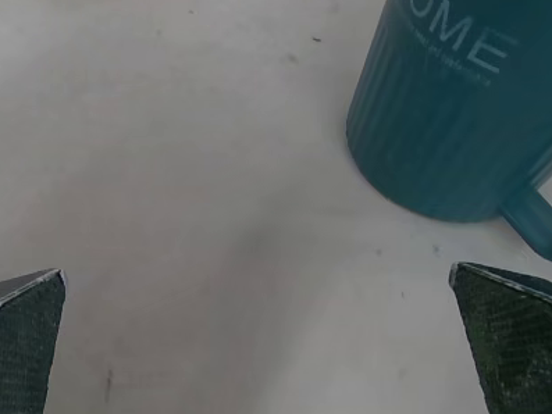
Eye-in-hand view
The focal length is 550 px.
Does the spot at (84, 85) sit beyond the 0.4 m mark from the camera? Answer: No.
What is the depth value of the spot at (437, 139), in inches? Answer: Somewhere near 6.5 in.
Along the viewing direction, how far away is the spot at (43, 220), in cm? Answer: It's roughly 16.9 cm from the lens.
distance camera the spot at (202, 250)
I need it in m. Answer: Around 0.172 m.
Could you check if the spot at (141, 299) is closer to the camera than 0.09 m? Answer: No.
